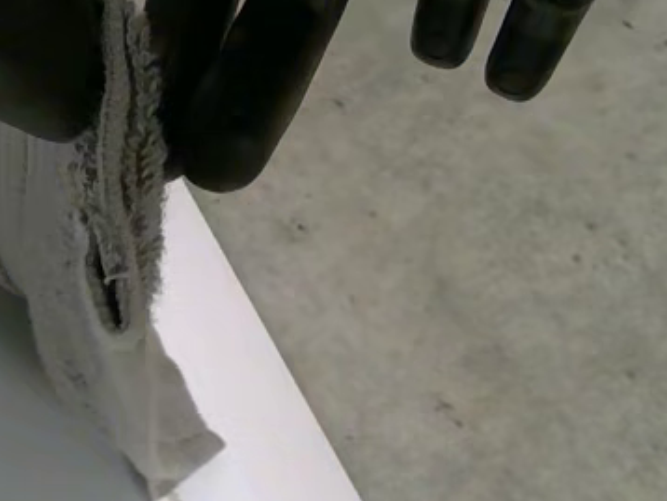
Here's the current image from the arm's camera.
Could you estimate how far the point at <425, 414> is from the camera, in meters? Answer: 0.66
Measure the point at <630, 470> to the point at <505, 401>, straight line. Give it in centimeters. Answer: 10
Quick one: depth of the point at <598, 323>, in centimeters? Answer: 62
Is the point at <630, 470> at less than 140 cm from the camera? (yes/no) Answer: yes
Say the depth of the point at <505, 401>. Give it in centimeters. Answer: 64
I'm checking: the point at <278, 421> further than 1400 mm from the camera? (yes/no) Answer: no
